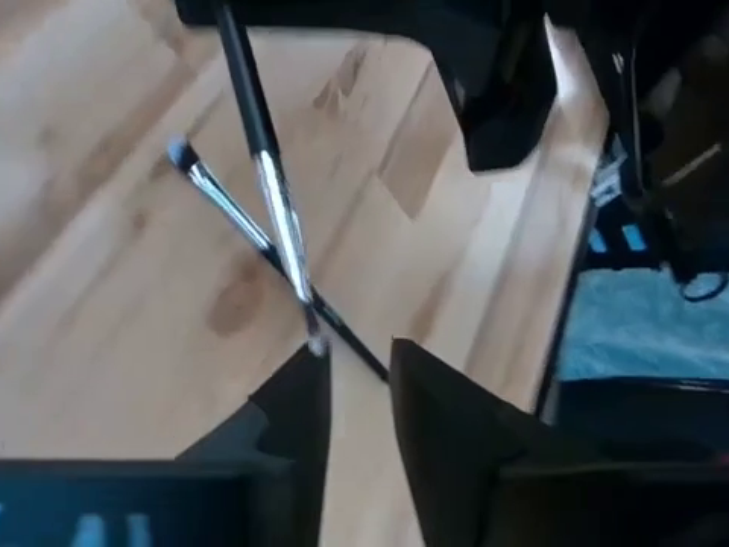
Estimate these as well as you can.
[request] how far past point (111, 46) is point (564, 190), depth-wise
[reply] about 0.268 m
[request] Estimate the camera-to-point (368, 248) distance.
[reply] about 0.248 m
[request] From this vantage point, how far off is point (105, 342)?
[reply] about 0.154 m
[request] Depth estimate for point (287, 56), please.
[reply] about 0.213 m
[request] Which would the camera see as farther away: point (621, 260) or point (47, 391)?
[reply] point (621, 260)
